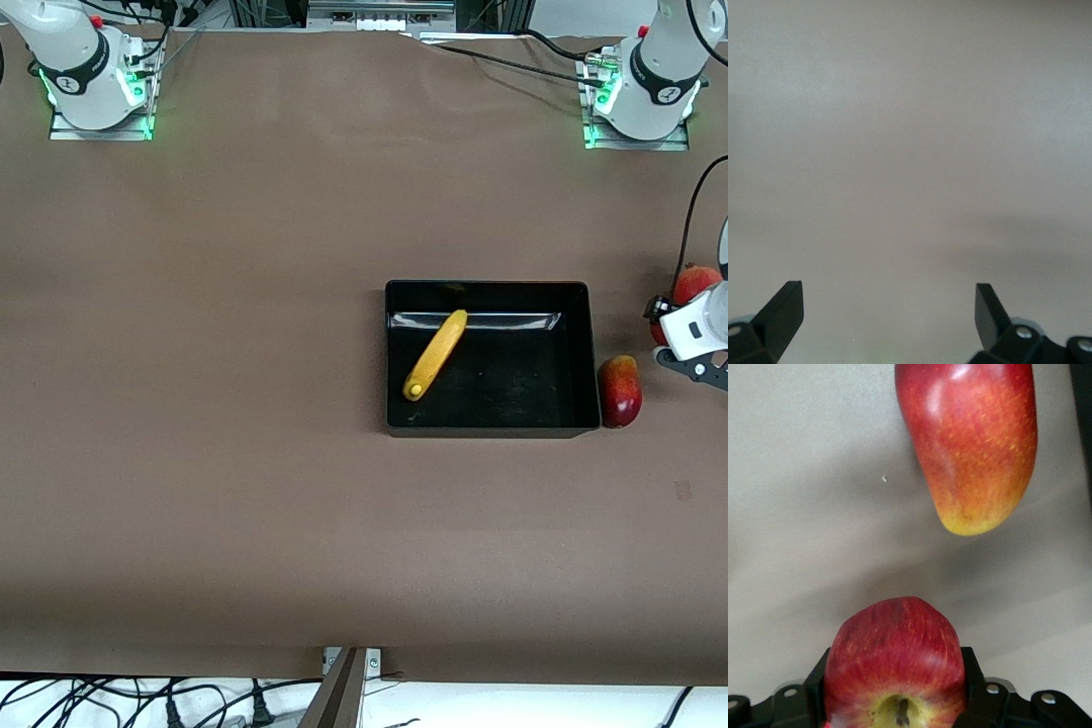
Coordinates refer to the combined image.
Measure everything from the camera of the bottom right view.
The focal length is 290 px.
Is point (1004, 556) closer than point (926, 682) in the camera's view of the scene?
No

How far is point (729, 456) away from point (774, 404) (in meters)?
0.043

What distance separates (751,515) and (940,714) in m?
0.164

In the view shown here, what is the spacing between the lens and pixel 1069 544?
0.690 ft

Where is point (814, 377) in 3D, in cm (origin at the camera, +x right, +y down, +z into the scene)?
(-5.2, -9.3, 16.3)

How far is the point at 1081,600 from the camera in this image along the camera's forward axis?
0.755 ft

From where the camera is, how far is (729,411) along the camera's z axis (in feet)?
0.555

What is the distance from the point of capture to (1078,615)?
0.236m

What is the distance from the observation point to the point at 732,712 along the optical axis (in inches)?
3.99

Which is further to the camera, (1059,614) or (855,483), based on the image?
(1059,614)

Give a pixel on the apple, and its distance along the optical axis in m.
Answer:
(893, 653), 0.114 m

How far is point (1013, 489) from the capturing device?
14.3cm

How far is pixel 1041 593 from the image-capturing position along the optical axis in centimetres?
22.6

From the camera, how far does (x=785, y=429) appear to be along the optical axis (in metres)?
0.173

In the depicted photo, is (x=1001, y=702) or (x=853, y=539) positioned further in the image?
(x=853, y=539)

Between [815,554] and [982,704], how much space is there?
0.148 metres

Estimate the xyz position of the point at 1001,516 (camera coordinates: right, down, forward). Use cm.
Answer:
(4.8, -1.5, 15.4)
